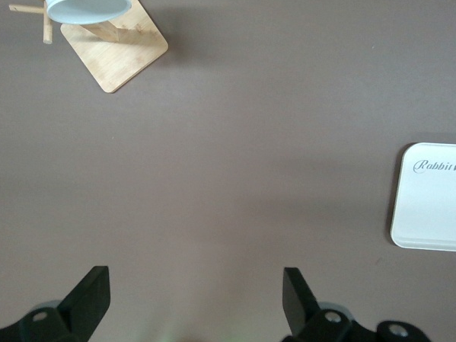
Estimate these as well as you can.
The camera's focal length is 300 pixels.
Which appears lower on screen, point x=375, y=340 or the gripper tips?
Point x=375, y=340 is lower in the shot.
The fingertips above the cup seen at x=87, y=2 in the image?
No.
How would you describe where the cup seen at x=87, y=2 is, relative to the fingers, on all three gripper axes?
13.3 cm to the left, 23.6 cm up and 18.4 cm forward in the gripper frame.
